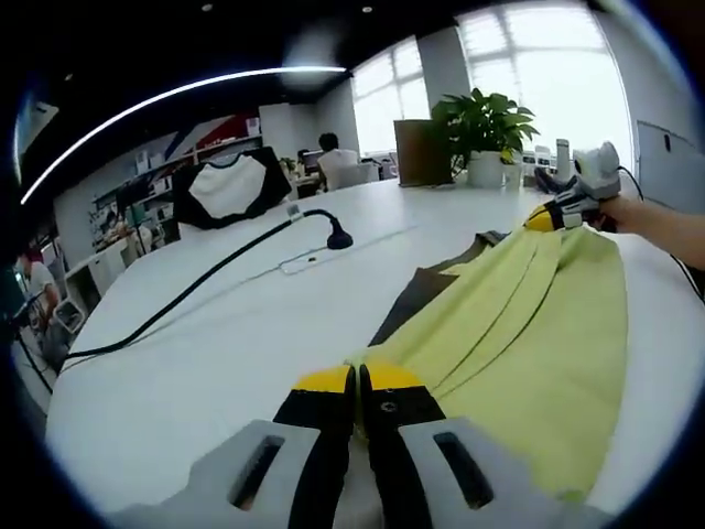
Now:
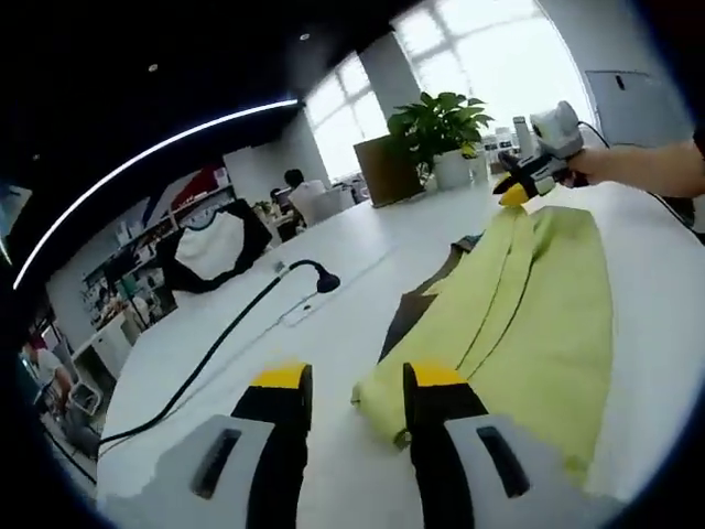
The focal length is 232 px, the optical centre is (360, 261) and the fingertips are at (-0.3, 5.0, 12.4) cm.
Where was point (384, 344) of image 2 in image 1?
[389, 315]
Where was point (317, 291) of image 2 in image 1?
[327, 246]
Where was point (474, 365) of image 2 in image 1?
[484, 359]
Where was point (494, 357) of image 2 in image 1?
[506, 355]
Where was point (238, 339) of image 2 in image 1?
[229, 277]
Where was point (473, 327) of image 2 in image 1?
[488, 318]
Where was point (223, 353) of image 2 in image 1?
[209, 287]
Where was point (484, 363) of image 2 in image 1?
[496, 359]
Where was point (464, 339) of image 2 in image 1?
[478, 328]
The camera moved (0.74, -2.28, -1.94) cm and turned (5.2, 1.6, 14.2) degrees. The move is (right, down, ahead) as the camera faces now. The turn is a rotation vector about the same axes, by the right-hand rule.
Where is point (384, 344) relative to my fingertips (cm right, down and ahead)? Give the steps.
In image 1: (389, 315)
Lens distortion: too large to triangulate
Depth ~ 19.6 cm
Right of the camera ~ 2.2 cm
Down from the camera ~ 7.3 cm
From the fingertips = (right, down, depth) - fingertips = (2.2, 7.3, 19.6) - (-0.3, 5.0, 12.4) = (2.5, 2.3, 7.2) cm
Would closing now pinch that exact spot? no
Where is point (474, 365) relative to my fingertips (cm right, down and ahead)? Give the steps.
In image 1: (484, 359)
Lens distortion: too large to triangulate
Depth ~ 13.3 cm
Right of the camera ~ 7.8 cm
Down from the camera ~ 7.1 cm
From the fingertips = (right, down, depth) - fingertips = (7.8, 7.1, 13.3) - (-0.3, 5.0, 12.4) = (8.1, 2.1, 0.9) cm
Would closing now pinch that exact spot? no
